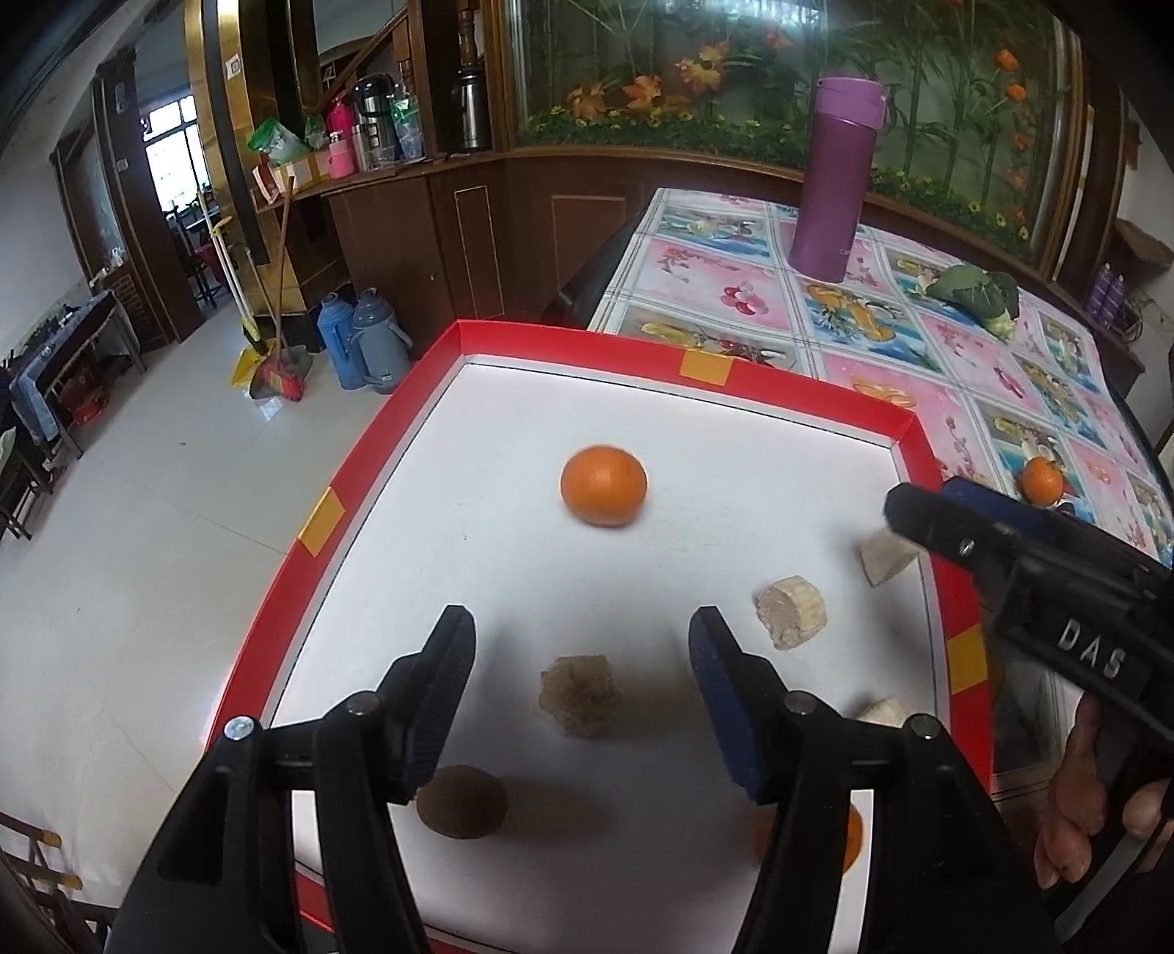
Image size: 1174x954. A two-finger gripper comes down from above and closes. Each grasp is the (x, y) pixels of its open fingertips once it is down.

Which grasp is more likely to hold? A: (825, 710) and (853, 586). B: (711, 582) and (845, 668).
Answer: B

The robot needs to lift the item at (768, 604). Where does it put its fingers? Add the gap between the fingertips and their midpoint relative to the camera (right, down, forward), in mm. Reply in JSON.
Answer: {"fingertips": [[763, 685], [800, 562]], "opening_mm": 55, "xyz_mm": [74, 45, 151]}

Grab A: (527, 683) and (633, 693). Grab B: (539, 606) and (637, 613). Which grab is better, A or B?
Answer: A

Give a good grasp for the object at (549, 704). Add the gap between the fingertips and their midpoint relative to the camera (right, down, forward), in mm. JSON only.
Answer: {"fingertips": [[509, 696], [647, 708]], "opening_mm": 44, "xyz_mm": [-1, 66, 133]}

